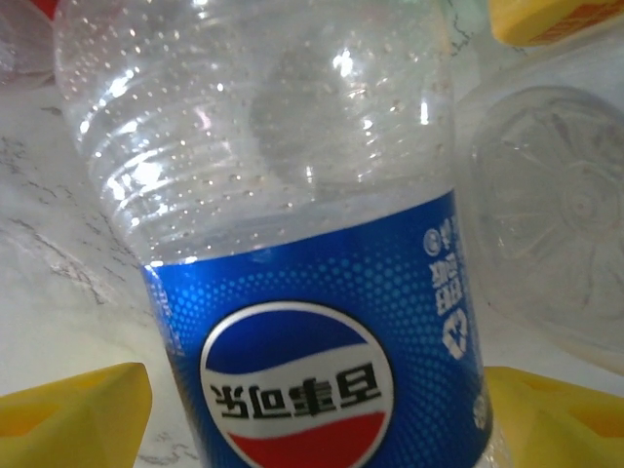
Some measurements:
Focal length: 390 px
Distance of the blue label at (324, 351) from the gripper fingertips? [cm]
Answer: 4.9
